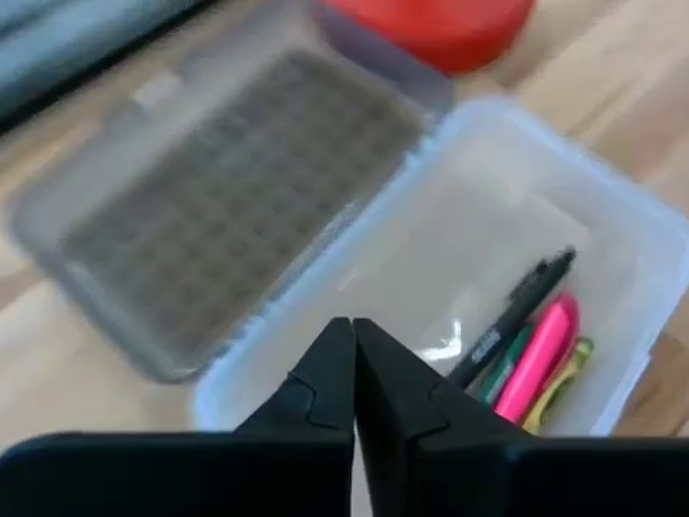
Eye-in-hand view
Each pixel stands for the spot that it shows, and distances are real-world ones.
Input: What's the as-the-crow-flies distance from the spot at pixel (429, 312) to the spot at pixel (290, 335)?
Output: It's about 71 millimetres.
Input: What's the as-the-crow-flies distance from the spot at pixel (185, 322) to the spot at pixel (570, 190)?
Output: It's about 210 millimetres.
Input: What's the as-the-crow-flies distance from the spot at pixel (296, 372) to the spot at pixel (187, 135)?
Output: It's about 234 millimetres.
Input: What is the distance between the camera and the spot at pixel (570, 190)?
Output: Depth: 250 millimetres.
Input: Find the distance between the spot at pixel (296, 372) and the camera.
Output: I'd estimate 76 millimetres.
Input: Which object has the greater depth, the spot at pixel (187, 135) or the spot at pixel (655, 407)?
Output: My answer is the spot at pixel (187, 135).
Input: Tell me the distance from the viewpoint to the spot at pixel (185, 322).
Output: About 228 millimetres.
